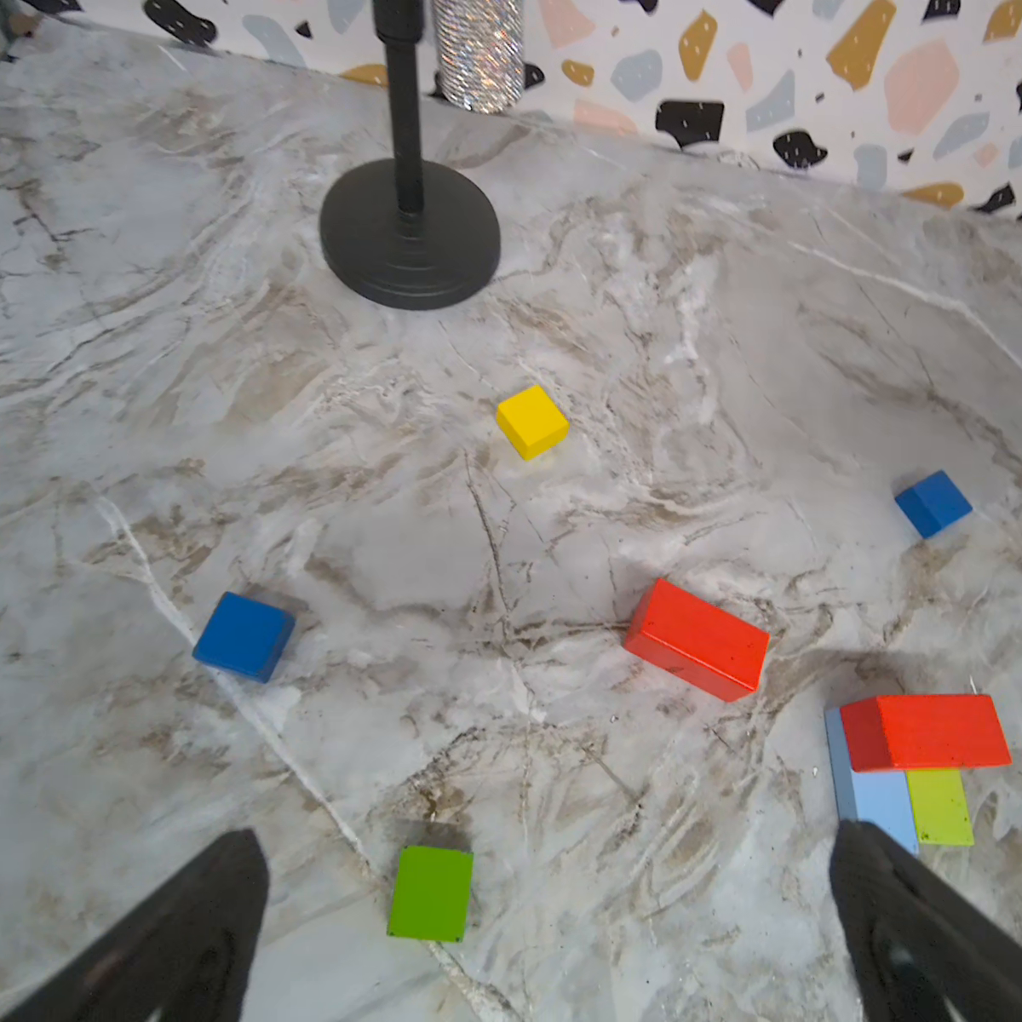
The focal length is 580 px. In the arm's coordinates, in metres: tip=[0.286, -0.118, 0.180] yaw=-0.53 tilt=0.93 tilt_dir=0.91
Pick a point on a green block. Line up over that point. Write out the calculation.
Green block: at (435, 870)
Going straight down, the gripper lands at: (479, 852)
Gap right in the picture ≈ -0.018 m
Gap up in the picture ≈ -0.005 m
Picture right, in the arm's axes = (cos(yaw), sin(yaw)) = (cos(-0.53), sin(-0.53)) = (0.863, -0.506)
Picture up, in the arm's axes = (-sin(yaw), cos(yaw)) = (0.506, 0.863)
Move = gap right · picture right + gap up · picture up = -0.018 · (0.863, -0.506) + (-0.005) · (0.506, 0.863) = (-0.018, 0.005) m
Goal = tip + move = (0.286, -0.118) + (-0.018, 0.005) = (0.268, -0.113) m
Length of the move = √((-0.018)² + 0.005²) = 0.019 m
Already lined up (within 0.02 m)? 0.019 < 0.02, so yes
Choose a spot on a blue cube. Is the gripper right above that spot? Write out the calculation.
Blue cube: at (248, 629)
Going straight down, the gripper lands at: (479, 852)
Gap right in the picture ≈ -0.107 m
Gap up in the picture ≈ 0.084 m
Picture right, in the arm's axes = (cos(yaw), sin(yaw)) = (cos(-0.53), sin(-0.53)) = (0.863, -0.506)
Picture up, in the arm's axes = (-sin(yaw), cos(yaw)) = (0.506, 0.863)
Move = gap right · picture right + gap up · picture up = -0.107 · (0.863, -0.506) + 0.084 · (0.506, 0.863) = (-0.050, 0.127) m
Goal = tip + move = (0.286, -0.118) + (-0.050, 0.127) = (0.236, 0.009) m
Length of the move = √((-0.050)² + 0.127²) = 0.136 m
Lined up (within 0.02 m)? 0.136 ≥ 0.02, so no
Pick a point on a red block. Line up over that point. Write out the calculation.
Red block: at (685, 633)
Going straight down, the gripper lands at: (479, 852)
Gap right in the picture ≈ 0.090 m
Gap up in the picture ≈ 0.085 m
Picture right, in the arm's axes = (cos(yaw), sin(yaw)) = (cos(-0.53), sin(-0.53)) = (0.863, -0.506)
Picture up, in the arm's axes = (-sin(yaw), cos(yaw)) = (0.506, 0.863)
Move = gap right · picture right + gap up · picture up = 0.090 · (0.863, -0.506) + 0.085 · (0.506, 0.863) = (0.121, 0.028) m
Goal = tip + move = (0.286, -0.118) + (0.121, 0.028) = (0.407, -0.090) m
Length of the move = √(0.121² + 0.028²) = 0.124 m
Already lined up (within 0.02 m)? 0.124 ≥ 0.02, so no
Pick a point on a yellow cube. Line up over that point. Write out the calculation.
Yellow cube: at (531, 420)
Going straight down, the gripper lands at: (479, 852)
Gap right in the picture ≈ 0.018 m
Gap up in the picture ≈ 0.202 m
Picture right, in the arm's axes = (cos(yaw), sin(yaw)) = (cos(-0.53), sin(-0.53)) = (0.863, -0.506)
Picture up, in the arm's axes = (-sin(yaw), cos(yaw)) = (0.506, 0.863)
Move = gap right · picture right + gap up · picture up = 0.018 · (0.863, -0.506) + 0.202 · (0.506, 0.863) = (0.118, 0.165) m
Goal = tip + move = (0.286, -0.118) + (0.118, 0.165) = (0.404, 0.047) m
Length of the move = √(0.118² + 0.165²) = 0.203 m
Already lined up (within 0.02 m)? 0.203 ≥ 0.02, so no
